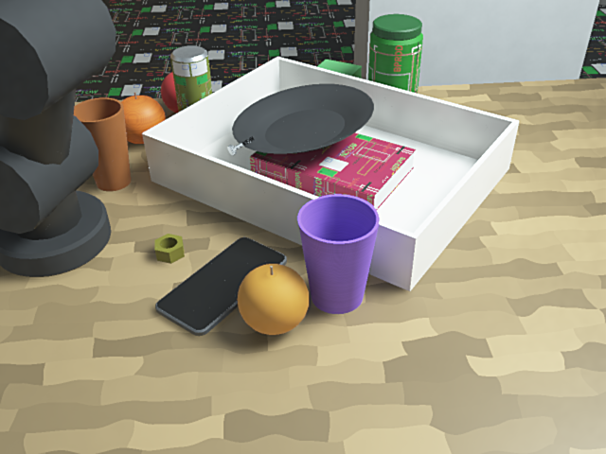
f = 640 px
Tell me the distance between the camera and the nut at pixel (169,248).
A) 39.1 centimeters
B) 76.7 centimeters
B
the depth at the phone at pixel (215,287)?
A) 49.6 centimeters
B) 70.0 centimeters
B
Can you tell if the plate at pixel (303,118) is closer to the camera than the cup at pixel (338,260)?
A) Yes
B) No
B
